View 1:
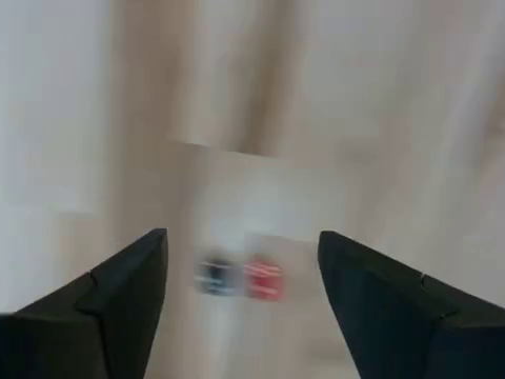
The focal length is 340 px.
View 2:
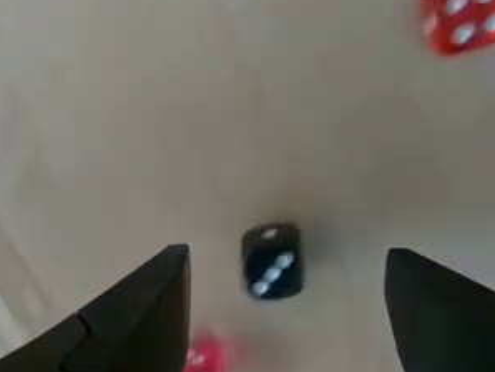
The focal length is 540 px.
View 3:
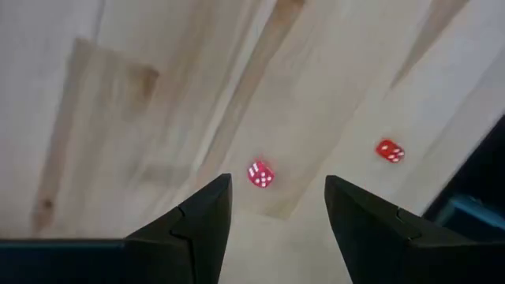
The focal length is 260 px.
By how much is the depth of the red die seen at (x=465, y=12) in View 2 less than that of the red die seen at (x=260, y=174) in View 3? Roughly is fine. 8 centimetres
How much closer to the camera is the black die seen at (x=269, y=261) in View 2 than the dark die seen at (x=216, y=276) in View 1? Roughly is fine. 7 centimetres
